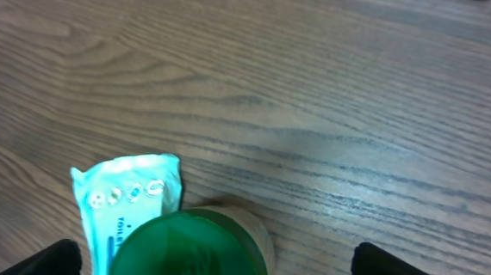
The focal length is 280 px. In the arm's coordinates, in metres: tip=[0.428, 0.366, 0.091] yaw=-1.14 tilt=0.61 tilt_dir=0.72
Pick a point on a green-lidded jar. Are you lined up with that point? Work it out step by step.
Green-lidded jar: at (186, 263)
Where the gripper would land if lowered vertically: (228, 248)
Gap right in the image ≈ -0.017 m
Gap up in the image ≈ -0.006 m
Image right, in the arm's axes = (cos(yaw), sin(yaw)) = (cos(-1.14), sin(-1.14)) = (0.418, -0.909)
Image up, in the arm's axes = (-sin(yaw), cos(yaw)) = (0.909, 0.418)
Move = gap right × image right + gap up × image up = -0.017 × (0.418, -0.909) + (-0.006) × (0.909, 0.418) = (-0.013, 0.013) m
Target = tip + move = (0.428, 0.366) + (-0.013, 0.013) = (0.415, 0.379) m
Length of the move = √((-0.013)² + 0.013²) = 0.018 m
Lined up (within 0.02 m)? 0.018 < 0.02, so yes
